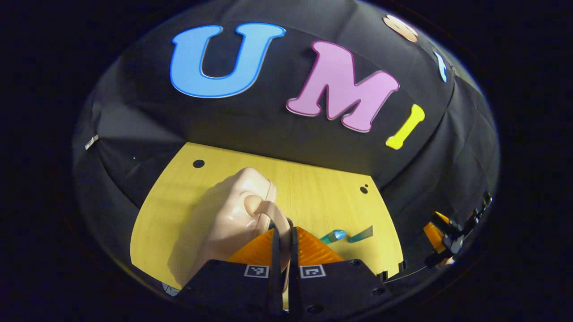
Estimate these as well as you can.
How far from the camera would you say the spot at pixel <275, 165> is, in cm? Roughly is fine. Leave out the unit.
69
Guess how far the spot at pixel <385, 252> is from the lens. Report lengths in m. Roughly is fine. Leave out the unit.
0.42
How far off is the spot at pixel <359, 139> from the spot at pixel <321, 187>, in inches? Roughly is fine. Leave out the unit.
12
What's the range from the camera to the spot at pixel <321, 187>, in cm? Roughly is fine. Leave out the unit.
66
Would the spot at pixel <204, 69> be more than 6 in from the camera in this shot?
yes
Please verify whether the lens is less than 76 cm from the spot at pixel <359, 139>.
yes
